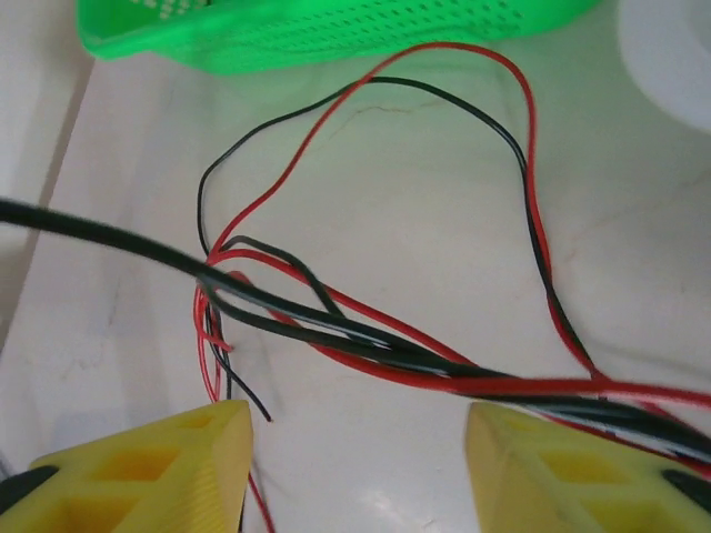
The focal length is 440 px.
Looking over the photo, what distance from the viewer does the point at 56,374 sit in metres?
0.436

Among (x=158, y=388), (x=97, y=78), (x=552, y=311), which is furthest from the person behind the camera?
(x=97, y=78)

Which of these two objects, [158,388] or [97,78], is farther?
[97,78]

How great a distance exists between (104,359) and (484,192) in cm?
35.9

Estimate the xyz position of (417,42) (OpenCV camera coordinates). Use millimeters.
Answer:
(36, -125, 243)

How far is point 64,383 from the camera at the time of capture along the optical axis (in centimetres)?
42.4

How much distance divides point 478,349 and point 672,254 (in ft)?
0.302

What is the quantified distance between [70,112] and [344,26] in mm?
482

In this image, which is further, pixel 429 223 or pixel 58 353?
pixel 58 353

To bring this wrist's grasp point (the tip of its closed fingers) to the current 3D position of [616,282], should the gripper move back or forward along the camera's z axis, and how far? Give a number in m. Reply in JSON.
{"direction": "forward", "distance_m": 0.095}

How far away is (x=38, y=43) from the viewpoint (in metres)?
0.519

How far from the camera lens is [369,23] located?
0.726ft

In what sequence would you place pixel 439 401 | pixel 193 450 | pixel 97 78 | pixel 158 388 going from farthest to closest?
pixel 97 78
pixel 158 388
pixel 439 401
pixel 193 450

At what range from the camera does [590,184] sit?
0.201 m

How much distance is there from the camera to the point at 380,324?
248mm

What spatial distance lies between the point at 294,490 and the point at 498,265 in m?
0.177

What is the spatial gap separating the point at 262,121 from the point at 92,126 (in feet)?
0.899

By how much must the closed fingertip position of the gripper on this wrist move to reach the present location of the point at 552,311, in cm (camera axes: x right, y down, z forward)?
(9.0, -1.3, 10.6)

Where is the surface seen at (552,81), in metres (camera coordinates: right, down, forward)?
(0.100, -0.093, 0.218)

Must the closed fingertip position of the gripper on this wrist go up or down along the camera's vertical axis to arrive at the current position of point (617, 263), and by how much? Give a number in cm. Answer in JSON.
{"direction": "up", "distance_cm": 3.5}

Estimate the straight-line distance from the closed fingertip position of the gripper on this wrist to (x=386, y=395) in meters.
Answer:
0.151

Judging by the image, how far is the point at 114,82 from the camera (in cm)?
47.0

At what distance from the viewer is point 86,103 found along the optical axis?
0.500 m

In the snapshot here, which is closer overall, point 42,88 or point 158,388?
point 158,388

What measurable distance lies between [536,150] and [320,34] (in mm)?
133

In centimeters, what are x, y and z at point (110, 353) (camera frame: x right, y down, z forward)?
(-21.8, 7.8, 38.8)

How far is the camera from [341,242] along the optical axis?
272 mm
